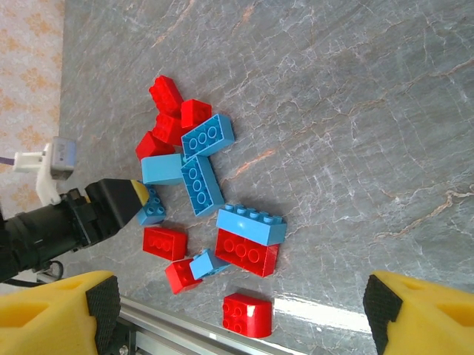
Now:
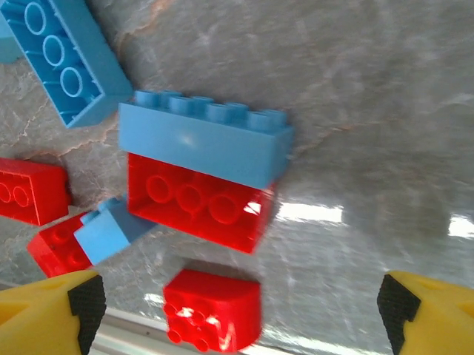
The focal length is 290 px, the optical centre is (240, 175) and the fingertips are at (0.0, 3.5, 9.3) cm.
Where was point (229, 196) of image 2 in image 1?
[256, 250]
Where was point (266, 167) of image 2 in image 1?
[267, 237]
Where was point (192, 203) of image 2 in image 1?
[242, 252]
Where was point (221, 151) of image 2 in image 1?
[253, 230]
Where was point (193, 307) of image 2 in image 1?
[236, 307]
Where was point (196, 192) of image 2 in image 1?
[243, 248]
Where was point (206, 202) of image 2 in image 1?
[247, 252]
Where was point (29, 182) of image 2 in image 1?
[173, 238]
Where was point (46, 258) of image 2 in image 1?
[172, 277]
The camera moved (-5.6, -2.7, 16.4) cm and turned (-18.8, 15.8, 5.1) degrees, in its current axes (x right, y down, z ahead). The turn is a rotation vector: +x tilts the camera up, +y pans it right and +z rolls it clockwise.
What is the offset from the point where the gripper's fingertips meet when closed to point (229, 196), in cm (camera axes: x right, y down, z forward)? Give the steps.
Match in image 1: (256, 250)
Lens distortion: small
Without the rotation = (256, 250) rotated by (18.8, -15.8, -5.1) degrees = (177, 155)
Shift in x = 177 - 229 = -52 px
Pixels from centre = 177 - 240 = -63 px
Depth = (focal length * move right - pixels from centre * move ahead) / shift = (290 * (-5.6) - (-63) * 16.4) / (-52) = (-1624 - (-1033.2)) / (-52) = -590.8 / (-52) = 11.4 cm
Right of the camera = (x - centre x) * depth / focal length = (229 - 240) * 11.4 / 290 = -0.4 cm
Down from the camera = (y - centre y) * depth / focal length = (196 - 175) * 11.4 / 290 = 0.8 cm
From the fingertips = (right, down, depth) - fingertips = (-0.4, 0.8, 11.4) - (0.0, 3.5, 9.3) = (-0.4, -2.7, 2.1) cm
Is that point where the fingertips would close? no
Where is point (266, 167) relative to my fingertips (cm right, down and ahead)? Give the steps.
Match in image 1: (267, 237)
Lens distortion: small
Without the rotation = (267, 237) rotated by (18.8, -15.8, -5.1) degrees = (187, 141)
Shift in x = 187 - 266 = -79 px
Pixels from centre = 187 - 240 = -53 px
Depth = (focal length * move right - pixels from centre * move ahead) / shift = (290 * (-5.6) - (-53) * 16.4) / (-79) = (-1624 - (-869.2)) / (-79) = -754.8 / (-79) = 9.6 cm
Right of the camera = (x - centre x) * depth / focal length = (266 - 240) * 9.6 / 290 = 0.9 cm
Down from the camera = (y - centre y) * depth / focal length = (167 - 175) * 9.6 / 290 = -0.3 cm
From the fingertips = (right, down, depth) - fingertips = (0.9, -0.3, 9.6) - (0.0, 3.5, 9.3) = (0.9, -3.8, 0.3) cm
Is that point where the fingertips would close? no
